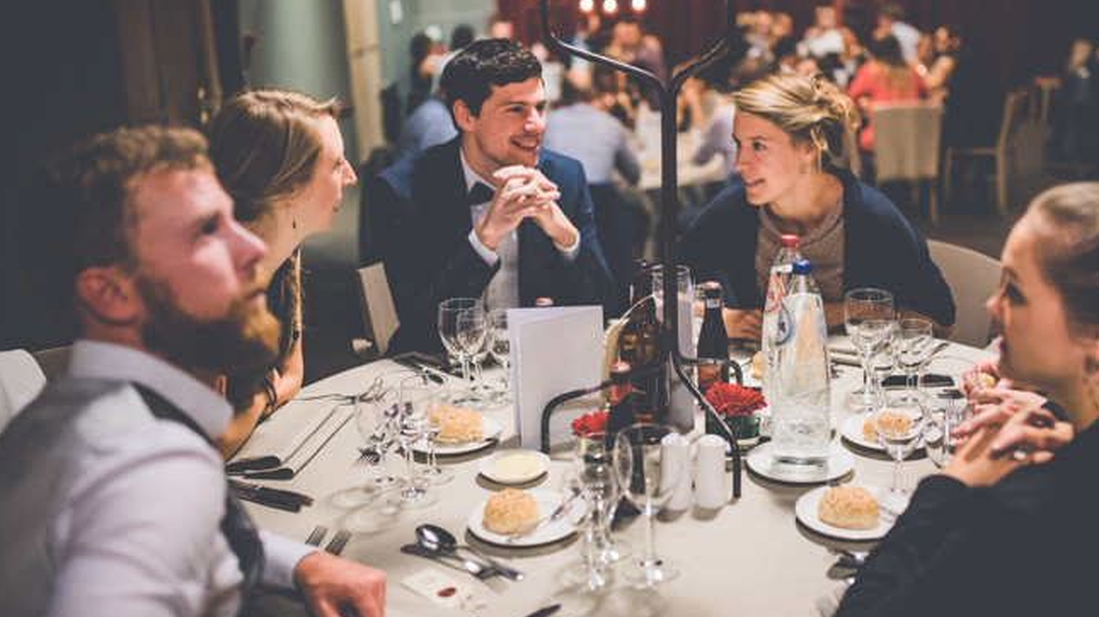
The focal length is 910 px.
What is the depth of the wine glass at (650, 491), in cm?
122.0
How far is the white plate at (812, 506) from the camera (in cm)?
135.8
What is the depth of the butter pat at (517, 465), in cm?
154.4
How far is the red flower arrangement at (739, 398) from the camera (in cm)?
162.5
